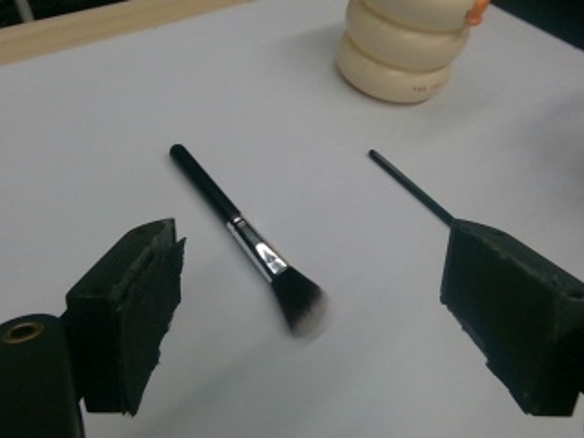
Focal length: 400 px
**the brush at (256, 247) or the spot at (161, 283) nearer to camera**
the spot at (161, 283)

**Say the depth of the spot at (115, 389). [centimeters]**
6.7 cm

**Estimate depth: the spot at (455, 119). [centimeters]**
34.1 cm

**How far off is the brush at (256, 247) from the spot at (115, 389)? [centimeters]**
15.9 cm

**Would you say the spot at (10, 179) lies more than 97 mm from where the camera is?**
yes

